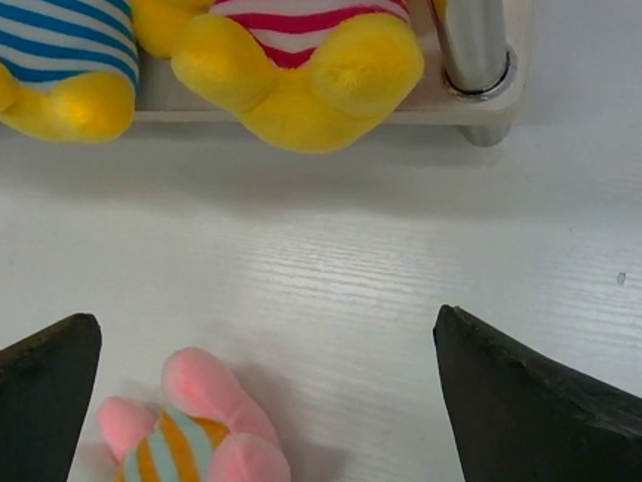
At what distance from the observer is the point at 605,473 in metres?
0.072

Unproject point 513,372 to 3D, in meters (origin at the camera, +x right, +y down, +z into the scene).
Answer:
(0.033, 0.022, 0.101)

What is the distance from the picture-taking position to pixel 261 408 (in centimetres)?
30.4

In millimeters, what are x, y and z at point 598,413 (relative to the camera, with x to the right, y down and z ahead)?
(38, 24, 82)

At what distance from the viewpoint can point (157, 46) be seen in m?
0.292

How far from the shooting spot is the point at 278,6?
21.6cm

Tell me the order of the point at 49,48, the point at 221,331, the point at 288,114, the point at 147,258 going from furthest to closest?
the point at 147,258 → the point at 221,331 → the point at 49,48 → the point at 288,114

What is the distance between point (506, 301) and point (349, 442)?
0.356ft

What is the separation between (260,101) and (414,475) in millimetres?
196

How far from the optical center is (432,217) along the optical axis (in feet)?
1.045

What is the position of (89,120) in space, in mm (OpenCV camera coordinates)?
(-102, -53, 251)

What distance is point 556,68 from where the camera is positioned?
1.027 feet

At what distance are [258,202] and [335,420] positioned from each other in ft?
0.440

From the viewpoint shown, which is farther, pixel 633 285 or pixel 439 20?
pixel 633 285

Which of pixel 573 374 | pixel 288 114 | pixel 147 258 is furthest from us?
pixel 147 258

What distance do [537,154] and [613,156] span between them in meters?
0.035

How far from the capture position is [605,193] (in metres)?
0.294

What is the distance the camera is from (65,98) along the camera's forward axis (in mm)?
254

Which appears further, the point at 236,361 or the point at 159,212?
the point at 159,212

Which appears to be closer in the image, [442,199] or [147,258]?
[442,199]

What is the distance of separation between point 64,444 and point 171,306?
239 mm

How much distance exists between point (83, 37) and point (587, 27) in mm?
253

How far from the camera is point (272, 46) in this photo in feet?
0.715
